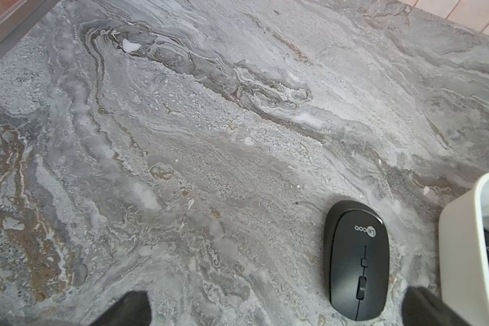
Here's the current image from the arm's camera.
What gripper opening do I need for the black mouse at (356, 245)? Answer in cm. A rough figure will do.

6 centimeters.

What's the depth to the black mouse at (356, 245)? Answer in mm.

235 millimeters.

